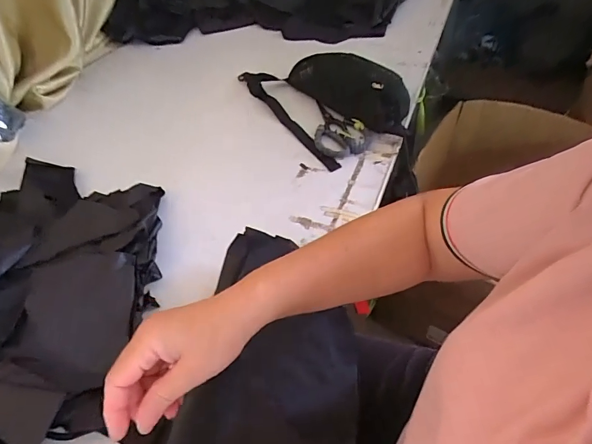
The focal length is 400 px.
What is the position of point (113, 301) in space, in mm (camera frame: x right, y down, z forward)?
(-240, 105, 521)

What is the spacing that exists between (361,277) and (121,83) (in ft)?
3.477

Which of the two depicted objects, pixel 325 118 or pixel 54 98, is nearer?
pixel 325 118

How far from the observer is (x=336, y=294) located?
368mm

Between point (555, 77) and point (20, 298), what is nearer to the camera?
point (20, 298)

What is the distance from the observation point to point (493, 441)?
241mm

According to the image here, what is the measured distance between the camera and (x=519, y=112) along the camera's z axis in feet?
3.857

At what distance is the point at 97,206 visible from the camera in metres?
0.634

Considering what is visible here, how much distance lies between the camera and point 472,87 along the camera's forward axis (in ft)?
5.542

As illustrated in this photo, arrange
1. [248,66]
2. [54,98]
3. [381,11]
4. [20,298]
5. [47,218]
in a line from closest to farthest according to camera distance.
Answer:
[20,298], [47,218], [54,98], [381,11], [248,66]

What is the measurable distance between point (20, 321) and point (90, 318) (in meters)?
0.084

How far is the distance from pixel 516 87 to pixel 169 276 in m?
1.789

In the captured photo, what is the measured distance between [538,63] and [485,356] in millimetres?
1886

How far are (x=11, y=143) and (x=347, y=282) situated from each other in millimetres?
788

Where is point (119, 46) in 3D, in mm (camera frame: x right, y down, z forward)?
(-472, -468, 1058)

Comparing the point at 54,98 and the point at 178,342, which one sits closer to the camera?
the point at 178,342

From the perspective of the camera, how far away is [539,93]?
1.786 metres

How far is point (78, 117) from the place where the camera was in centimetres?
97.8

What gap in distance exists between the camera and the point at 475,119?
1.169 meters

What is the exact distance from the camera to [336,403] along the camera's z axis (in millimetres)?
437

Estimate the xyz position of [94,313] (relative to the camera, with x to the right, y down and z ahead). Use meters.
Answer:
(-0.260, 0.119, 0.513)

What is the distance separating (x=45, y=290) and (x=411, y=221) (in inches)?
18.89

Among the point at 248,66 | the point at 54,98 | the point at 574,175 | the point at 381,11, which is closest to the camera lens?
the point at 574,175
